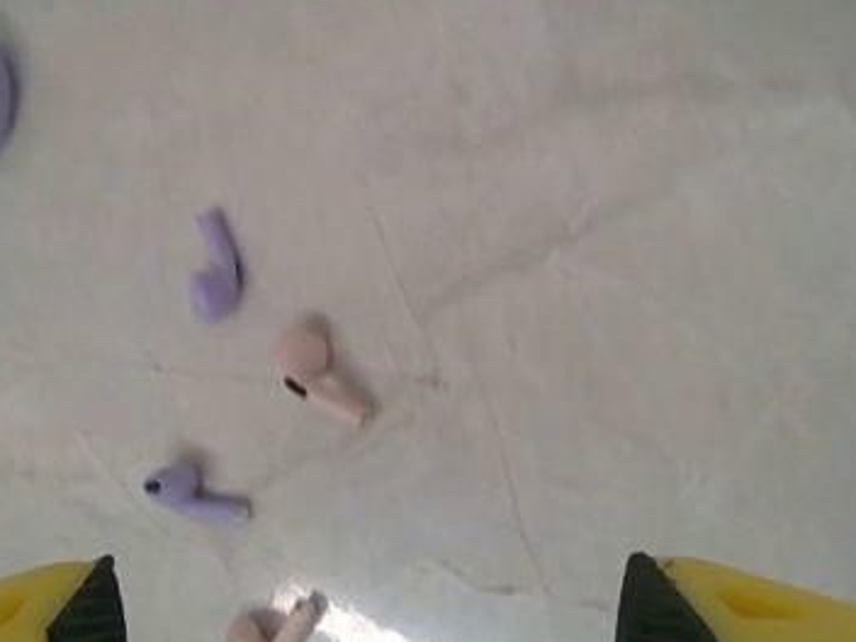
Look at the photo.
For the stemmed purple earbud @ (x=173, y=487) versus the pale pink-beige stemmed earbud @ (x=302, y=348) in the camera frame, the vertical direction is down.
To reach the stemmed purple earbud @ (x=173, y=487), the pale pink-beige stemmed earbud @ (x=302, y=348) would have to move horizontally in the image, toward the left.
